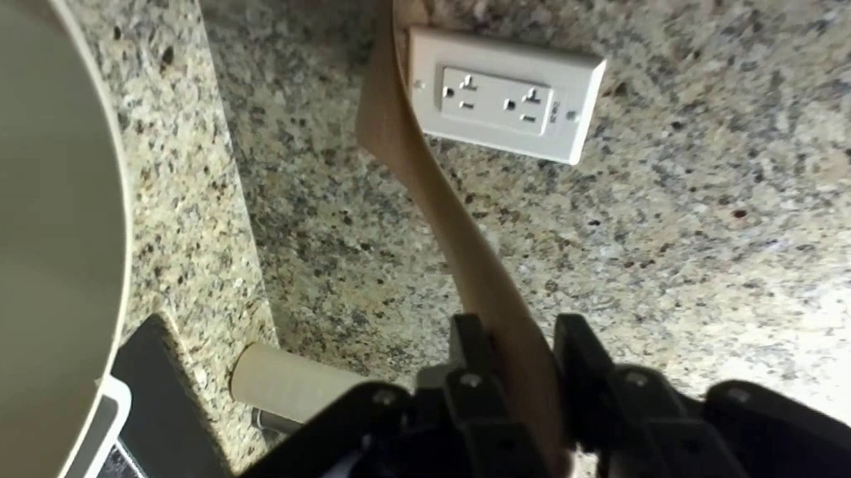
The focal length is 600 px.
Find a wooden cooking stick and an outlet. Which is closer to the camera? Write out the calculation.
Wooden cooking stick: at (507, 331), depth ≈ 15.4 cm
Outlet: at (503, 96), depth ≈ 36.1 cm
Depths: 15.4 < 36.1
Answer: wooden cooking stick
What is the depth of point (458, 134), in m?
0.393
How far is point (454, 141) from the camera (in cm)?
40.6
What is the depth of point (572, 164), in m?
0.388
